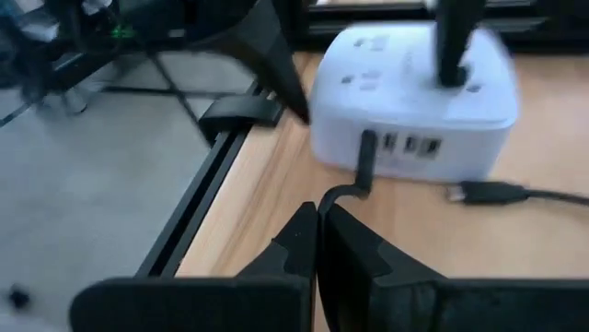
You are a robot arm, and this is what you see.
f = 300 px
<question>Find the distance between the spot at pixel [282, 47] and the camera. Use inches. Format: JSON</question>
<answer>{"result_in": 5.7}</answer>
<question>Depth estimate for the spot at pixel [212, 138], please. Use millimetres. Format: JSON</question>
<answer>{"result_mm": 220}</answer>
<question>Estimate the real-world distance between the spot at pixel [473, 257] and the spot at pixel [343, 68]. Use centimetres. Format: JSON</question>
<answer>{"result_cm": 11.6}</answer>
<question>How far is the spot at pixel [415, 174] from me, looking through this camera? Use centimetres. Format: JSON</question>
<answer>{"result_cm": 15.8}</answer>
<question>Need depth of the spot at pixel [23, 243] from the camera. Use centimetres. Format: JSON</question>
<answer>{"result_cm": 108.8}</answer>
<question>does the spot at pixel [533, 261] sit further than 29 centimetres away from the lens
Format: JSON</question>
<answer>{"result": false}</answer>
